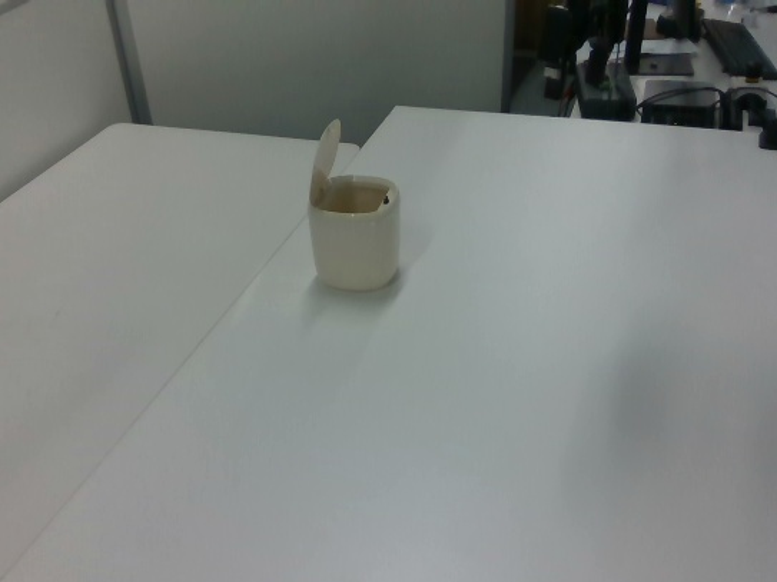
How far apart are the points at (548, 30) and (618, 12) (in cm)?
12.9
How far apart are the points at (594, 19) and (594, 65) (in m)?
0.095
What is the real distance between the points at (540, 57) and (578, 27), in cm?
5.4
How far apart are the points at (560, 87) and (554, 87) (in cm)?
0.8
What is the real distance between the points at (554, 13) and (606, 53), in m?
0.132
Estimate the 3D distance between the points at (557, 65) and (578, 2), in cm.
7.0
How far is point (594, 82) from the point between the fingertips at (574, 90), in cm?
4.3
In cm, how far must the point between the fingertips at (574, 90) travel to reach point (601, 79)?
4.5
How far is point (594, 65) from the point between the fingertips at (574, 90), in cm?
4.9
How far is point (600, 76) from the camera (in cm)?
105.4
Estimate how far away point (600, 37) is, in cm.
102.2
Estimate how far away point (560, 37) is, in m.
0.947
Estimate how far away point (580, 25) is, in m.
0.966
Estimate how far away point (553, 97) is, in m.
1.005
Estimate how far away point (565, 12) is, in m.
0.938
